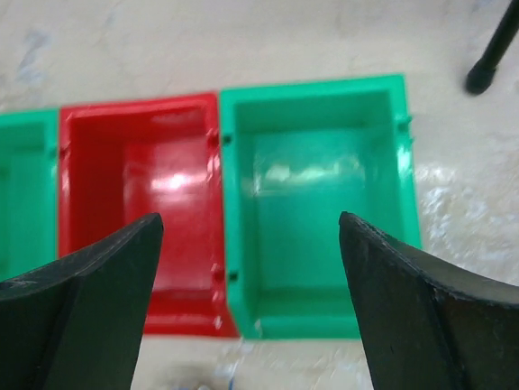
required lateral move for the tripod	right
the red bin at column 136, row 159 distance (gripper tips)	21 cm
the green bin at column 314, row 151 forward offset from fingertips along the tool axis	13 cm
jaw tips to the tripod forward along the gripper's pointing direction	15 cm
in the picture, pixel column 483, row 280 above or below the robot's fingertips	below
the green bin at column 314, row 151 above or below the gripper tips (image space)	above
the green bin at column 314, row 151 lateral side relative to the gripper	right
